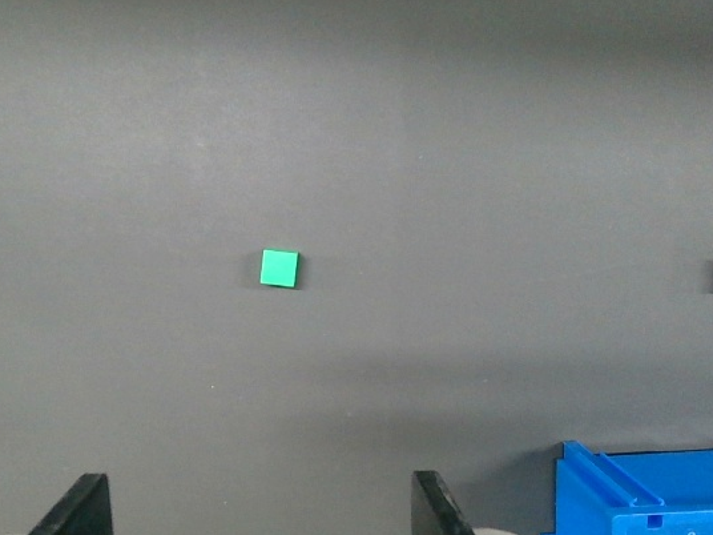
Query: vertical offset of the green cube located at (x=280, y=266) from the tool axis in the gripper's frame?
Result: up by 7.6 centimeters
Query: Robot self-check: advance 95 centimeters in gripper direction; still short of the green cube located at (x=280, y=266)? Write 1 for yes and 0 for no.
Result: 0
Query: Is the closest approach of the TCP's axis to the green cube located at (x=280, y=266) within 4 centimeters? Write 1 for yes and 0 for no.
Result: 0
